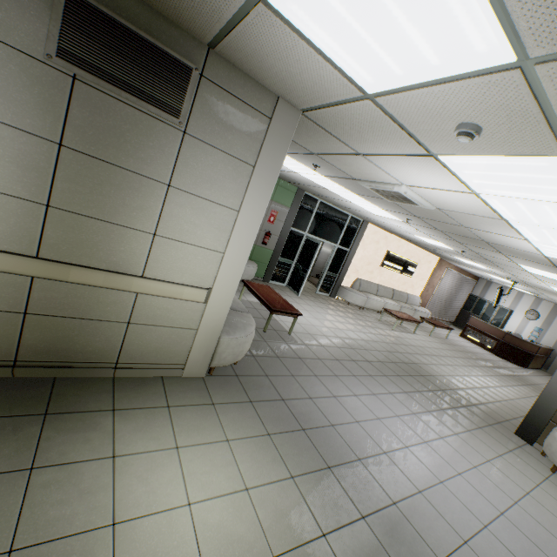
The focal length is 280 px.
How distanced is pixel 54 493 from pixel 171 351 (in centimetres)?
153

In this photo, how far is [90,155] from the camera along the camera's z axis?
225 cm

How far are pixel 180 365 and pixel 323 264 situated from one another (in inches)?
480

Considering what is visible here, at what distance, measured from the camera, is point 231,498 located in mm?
2256

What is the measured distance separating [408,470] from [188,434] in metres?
2.66

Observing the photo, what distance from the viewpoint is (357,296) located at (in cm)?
1102

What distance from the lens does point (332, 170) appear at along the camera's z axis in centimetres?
485

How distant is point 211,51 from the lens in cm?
238

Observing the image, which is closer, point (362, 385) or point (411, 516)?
point (411, 516)

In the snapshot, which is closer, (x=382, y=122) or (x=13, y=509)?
(x=13, y=509)

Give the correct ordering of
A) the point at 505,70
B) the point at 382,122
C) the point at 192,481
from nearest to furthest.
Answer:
the point at 505,70
the point at 192,481
the point at 382,122

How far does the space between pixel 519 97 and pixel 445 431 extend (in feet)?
15.9

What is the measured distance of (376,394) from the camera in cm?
488

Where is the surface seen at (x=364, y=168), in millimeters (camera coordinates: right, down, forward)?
(1230, -1580, 3996)

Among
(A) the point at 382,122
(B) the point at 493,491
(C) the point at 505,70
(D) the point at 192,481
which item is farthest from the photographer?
(B) the point at 493,491

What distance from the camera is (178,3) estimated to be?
1.90 m

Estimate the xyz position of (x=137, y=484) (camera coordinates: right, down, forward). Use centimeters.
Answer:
(-106, 155, 209)

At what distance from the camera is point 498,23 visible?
119 cm

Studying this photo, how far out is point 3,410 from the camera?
7.33ft

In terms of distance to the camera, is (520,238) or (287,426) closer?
(287,426)

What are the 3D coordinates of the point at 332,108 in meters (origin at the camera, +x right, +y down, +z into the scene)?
(0.50, -1.55, 2.54)

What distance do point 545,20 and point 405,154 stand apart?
6.30ft

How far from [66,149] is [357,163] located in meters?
3.29
